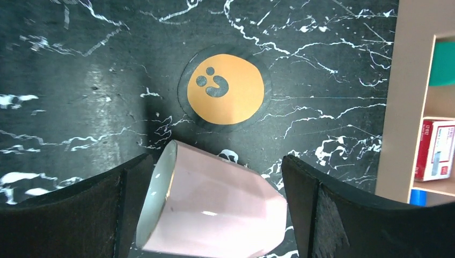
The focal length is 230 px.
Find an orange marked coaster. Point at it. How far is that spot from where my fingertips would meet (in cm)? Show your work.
Where the fingertips would meet: at (215, 159), depth ≈ 14.9 cm
Orange marked coaster: at (225, 84), depth ≈ 22.0 cm
Ahead = object depth − fingertip depth = 22.0 − 14.9 = 7.1 cm
Right of the fingertips ≈ 0.5 cm
Down from the fingertips ≈ -6.2 cm
Distance = √(ahead² + right² + down²) = √(7.1² + 0.5² + (-6.2)²) = 9.4 cm
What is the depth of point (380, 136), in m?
0.28
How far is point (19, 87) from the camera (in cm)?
18.1
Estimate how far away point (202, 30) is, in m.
0.21
